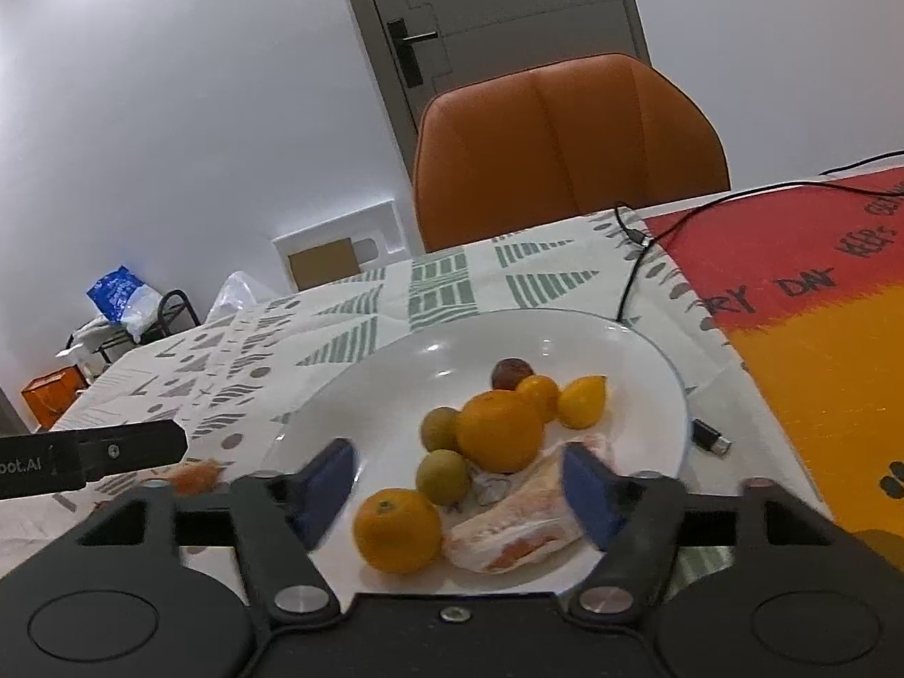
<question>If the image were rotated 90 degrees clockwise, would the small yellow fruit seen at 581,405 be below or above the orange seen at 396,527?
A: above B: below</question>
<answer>B</answer>
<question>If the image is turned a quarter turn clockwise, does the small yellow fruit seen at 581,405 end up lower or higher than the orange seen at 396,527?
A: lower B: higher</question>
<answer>A</answer>
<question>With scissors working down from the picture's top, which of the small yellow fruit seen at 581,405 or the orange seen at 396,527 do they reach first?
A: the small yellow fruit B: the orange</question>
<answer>A</answer>
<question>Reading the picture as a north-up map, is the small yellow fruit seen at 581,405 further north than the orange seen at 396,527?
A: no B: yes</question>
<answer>B</answer>
